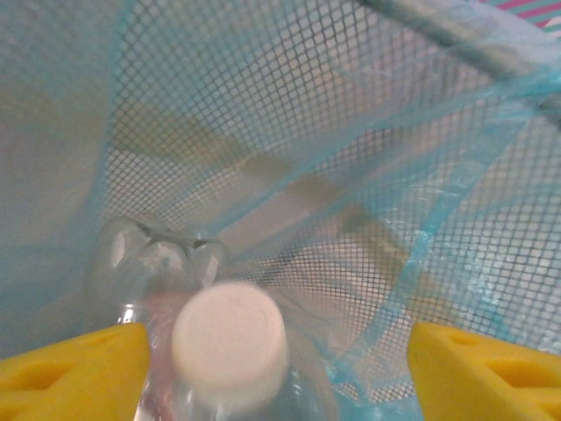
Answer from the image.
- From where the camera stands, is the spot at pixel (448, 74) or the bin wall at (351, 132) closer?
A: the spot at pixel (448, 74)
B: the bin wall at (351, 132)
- A
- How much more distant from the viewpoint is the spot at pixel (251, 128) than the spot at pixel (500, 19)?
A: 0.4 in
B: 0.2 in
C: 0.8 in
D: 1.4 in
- D
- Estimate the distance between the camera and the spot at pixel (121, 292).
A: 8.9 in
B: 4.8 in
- B
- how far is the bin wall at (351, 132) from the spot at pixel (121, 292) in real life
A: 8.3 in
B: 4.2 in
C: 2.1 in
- B
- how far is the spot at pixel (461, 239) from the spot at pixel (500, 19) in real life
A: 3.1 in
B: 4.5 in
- A
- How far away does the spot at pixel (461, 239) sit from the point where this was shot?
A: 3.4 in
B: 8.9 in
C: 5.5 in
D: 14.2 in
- C
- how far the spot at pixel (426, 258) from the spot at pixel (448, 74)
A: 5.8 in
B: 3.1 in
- B
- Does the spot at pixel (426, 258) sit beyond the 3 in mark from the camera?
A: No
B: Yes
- B
